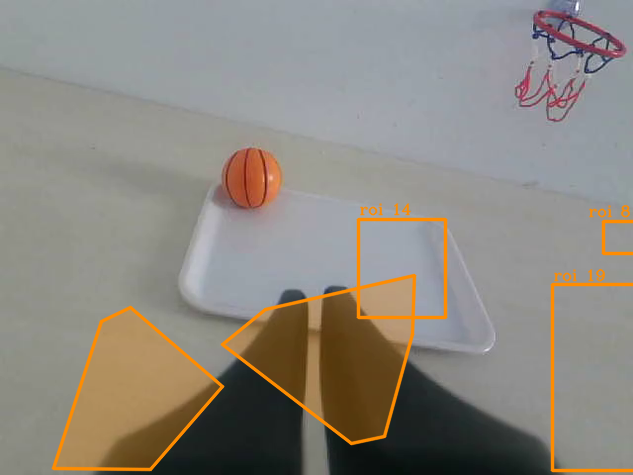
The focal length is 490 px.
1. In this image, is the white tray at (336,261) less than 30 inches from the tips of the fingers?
Yes.
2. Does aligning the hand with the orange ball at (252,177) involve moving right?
No.
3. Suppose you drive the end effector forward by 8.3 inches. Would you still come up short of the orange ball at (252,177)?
Yes.
